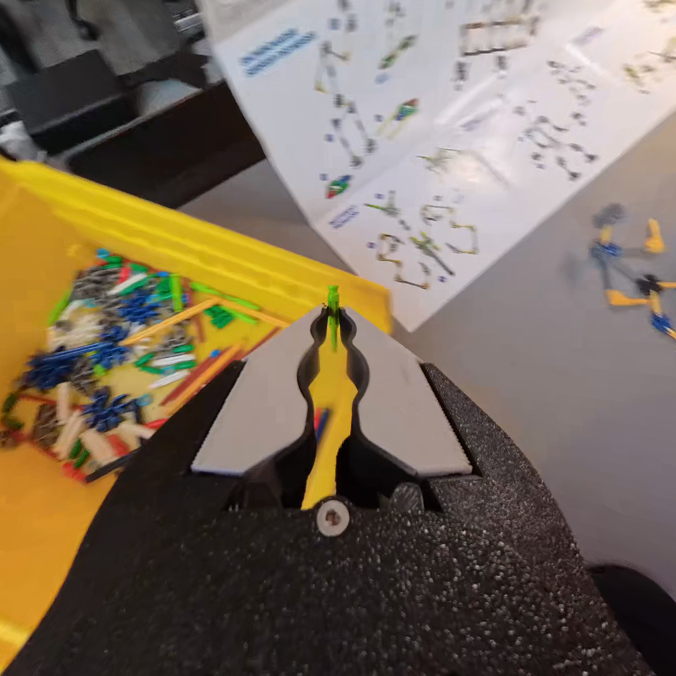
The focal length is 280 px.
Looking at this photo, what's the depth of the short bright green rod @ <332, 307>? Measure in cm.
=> 13.9cm from the camera.
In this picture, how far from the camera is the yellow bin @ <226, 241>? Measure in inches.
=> Somewhere near 6.8in.
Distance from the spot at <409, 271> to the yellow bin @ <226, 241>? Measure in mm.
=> Close to 171mm.
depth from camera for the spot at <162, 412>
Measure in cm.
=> 23.9cm.
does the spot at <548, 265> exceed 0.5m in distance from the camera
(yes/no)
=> No.
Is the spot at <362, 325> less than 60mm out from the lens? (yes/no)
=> No.
